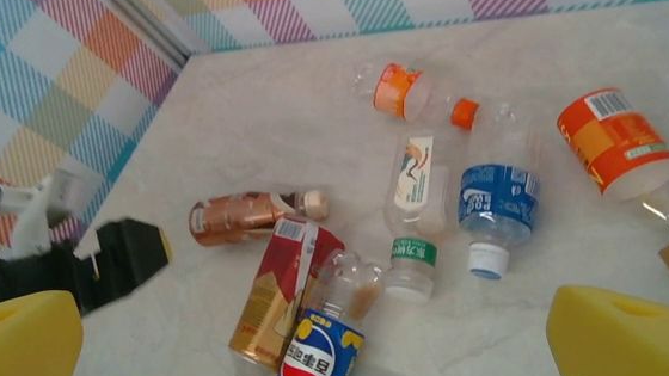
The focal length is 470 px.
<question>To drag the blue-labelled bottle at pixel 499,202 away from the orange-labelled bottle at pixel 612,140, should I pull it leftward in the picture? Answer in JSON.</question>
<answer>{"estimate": "yes"}</answer>
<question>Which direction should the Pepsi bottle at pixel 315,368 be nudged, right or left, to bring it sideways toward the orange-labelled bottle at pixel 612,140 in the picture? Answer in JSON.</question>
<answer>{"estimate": "right"}</answer>
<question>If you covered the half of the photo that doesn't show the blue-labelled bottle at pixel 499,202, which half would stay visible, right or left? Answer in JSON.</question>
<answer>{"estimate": "right"}</answer>
